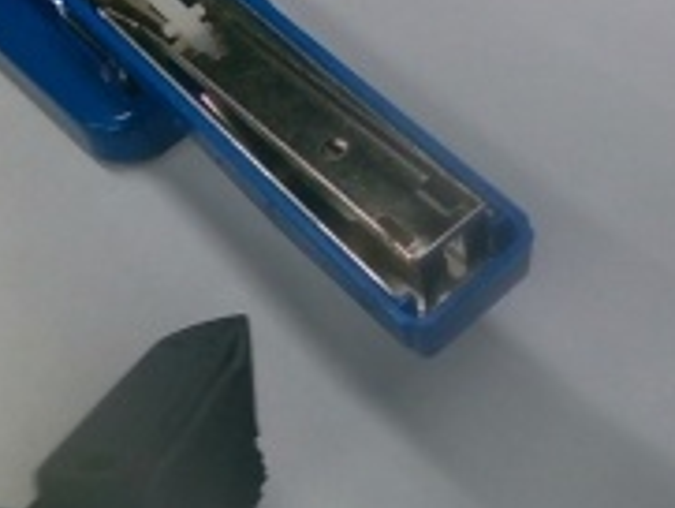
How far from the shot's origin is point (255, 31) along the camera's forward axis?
14.0 centimetres

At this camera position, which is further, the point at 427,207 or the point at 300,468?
the point at 300,468

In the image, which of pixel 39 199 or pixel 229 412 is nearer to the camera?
pixel 229 412

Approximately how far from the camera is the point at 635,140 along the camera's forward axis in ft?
0.52

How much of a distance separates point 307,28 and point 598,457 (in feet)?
0.37

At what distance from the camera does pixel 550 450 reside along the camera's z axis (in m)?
0.13

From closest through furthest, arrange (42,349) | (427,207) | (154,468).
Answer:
(154,468) < (427,207) < (42,349)

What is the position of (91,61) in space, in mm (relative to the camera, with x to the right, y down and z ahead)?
(-49, -38, 174)

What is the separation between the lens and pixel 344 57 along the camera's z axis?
0.591 feet

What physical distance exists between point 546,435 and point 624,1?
10.0cm

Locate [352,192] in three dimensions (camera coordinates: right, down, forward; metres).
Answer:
(0.003, -0.009, 0.120)

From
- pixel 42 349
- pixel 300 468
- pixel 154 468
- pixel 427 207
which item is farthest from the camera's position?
pixel 42 349

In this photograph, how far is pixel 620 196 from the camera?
0.497 ft

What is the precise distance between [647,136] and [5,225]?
0.425ft

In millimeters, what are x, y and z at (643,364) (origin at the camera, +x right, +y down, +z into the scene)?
(53, 19, 134)

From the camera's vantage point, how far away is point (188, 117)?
140 mm

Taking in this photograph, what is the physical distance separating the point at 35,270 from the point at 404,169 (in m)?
0.08

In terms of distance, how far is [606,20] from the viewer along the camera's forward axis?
17.3cm

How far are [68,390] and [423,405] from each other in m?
0.06

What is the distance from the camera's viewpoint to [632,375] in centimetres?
13.4

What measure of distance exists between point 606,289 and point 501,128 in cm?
4.1

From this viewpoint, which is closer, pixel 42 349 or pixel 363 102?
pixel 363 102

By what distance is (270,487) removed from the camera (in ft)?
0.44
